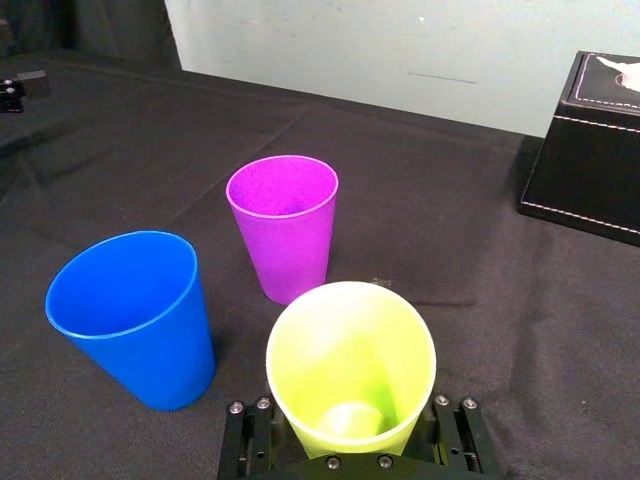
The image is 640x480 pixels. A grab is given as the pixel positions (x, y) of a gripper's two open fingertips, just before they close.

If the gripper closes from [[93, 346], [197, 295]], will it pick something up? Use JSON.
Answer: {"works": false, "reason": "too_narrow"}

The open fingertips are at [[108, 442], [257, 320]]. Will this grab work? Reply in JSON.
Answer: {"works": false, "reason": "slips"}

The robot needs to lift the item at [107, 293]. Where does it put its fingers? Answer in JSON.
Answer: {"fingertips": [[53, 369], [226, 278]]}

